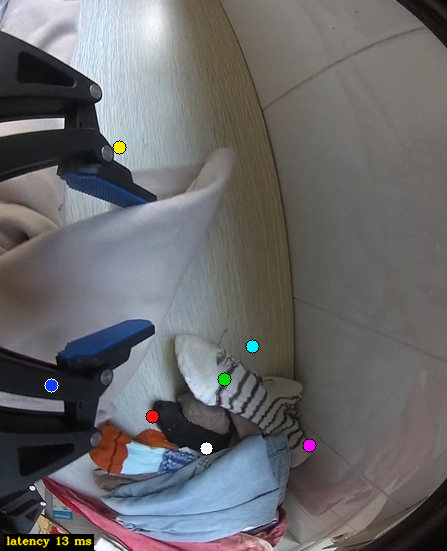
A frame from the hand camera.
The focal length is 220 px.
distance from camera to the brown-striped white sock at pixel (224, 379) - 19 centimetres
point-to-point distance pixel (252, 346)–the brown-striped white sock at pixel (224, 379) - 5 centimetres
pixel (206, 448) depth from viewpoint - 19 centimetres
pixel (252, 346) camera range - 22 centimetres
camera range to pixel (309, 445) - 24 centimetres
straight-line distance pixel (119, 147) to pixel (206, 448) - 31 centimetres
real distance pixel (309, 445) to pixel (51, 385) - 35 centimetres
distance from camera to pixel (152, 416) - 20 centimetres
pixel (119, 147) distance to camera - 14 centimetres
